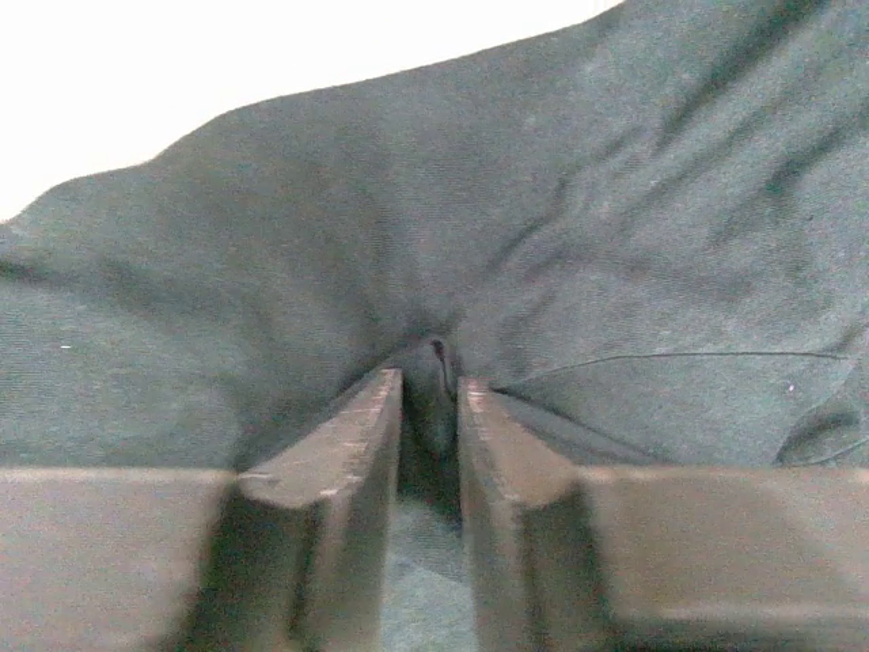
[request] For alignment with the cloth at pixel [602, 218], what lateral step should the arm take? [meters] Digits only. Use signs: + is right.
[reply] +0.048
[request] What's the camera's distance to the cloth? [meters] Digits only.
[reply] 0.145
